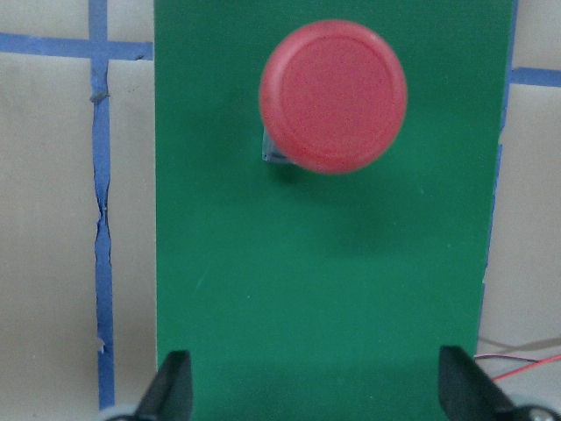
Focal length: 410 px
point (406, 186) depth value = 182 mm
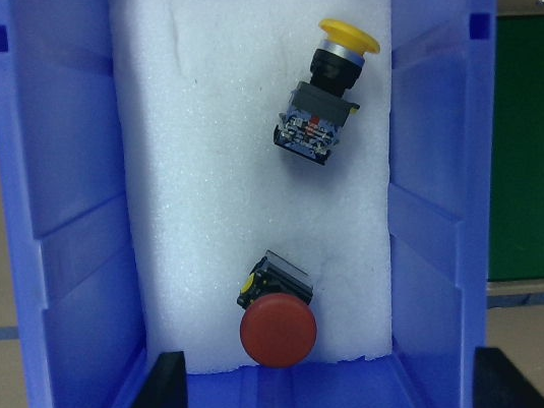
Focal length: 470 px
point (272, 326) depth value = 234 mm
